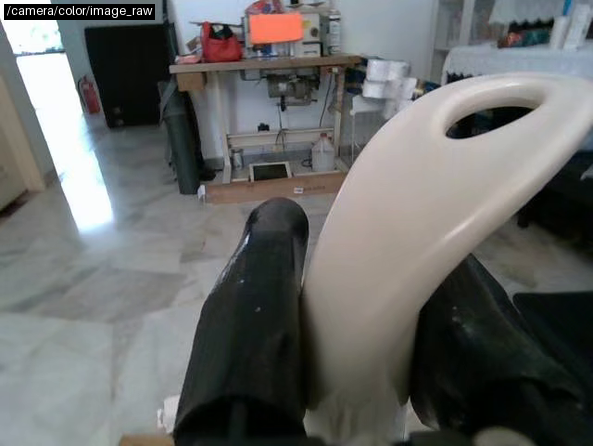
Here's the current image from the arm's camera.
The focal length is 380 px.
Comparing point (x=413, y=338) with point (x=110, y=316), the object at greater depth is point (x=110, y=316).
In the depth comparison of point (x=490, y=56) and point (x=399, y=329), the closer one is point (x=399, y=329).
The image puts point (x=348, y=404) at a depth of 6.4cm.
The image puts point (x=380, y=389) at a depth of 6.4cm.
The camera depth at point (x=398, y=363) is 6.4cm.
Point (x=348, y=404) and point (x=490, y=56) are 168.5cm apart.
